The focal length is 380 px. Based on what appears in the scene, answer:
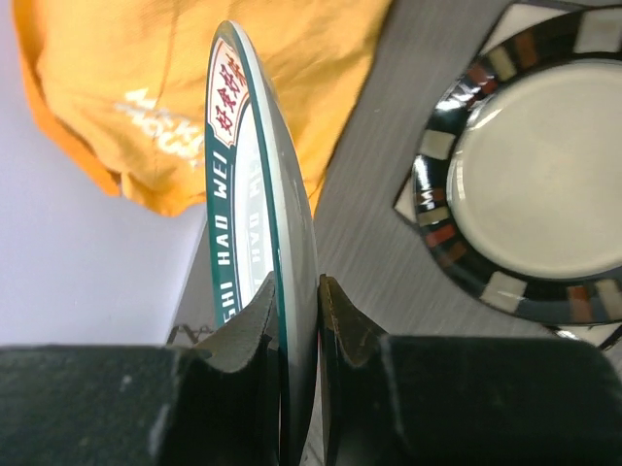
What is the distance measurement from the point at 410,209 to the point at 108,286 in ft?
1.841

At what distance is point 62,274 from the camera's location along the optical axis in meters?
0.614

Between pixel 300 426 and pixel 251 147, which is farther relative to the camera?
pixel 251 147

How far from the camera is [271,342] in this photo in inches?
3.29

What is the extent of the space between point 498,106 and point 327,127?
201 millimetres

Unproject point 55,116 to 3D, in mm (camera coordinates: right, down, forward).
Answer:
(-305, -141, 449)

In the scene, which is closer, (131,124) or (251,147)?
(251,147)

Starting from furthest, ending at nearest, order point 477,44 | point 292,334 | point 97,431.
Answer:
point 477,44
point 292,334
point 97,431

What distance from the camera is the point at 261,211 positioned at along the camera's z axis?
21.3 centimetres

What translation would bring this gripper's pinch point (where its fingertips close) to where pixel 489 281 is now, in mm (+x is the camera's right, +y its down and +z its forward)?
(144, 18, 152)

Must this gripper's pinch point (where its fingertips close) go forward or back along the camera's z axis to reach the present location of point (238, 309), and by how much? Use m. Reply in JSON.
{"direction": "forward", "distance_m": 0.099}

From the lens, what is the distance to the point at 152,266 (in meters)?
0.705

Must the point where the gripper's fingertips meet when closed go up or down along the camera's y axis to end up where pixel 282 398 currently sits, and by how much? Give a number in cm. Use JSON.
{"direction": "down", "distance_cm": 2.2}

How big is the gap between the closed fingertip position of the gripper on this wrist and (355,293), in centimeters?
29.8

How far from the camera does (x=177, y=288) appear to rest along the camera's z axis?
762 mm

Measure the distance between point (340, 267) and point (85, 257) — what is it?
0.439m

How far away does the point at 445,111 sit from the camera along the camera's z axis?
334mm

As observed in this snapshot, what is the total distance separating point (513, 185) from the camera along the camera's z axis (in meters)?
0.310

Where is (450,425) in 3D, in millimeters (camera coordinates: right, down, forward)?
(11, 15, 30)

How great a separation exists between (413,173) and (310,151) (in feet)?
0.532

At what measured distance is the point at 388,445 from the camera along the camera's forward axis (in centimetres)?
3.9

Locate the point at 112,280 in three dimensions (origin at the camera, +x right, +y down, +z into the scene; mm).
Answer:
(-354, 80, 671)

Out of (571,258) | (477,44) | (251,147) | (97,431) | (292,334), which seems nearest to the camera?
(97,431)

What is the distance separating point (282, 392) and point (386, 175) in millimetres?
351

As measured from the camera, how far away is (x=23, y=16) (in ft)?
1.324

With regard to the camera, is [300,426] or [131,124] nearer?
[300,426]

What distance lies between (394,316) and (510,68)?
0.251 meters
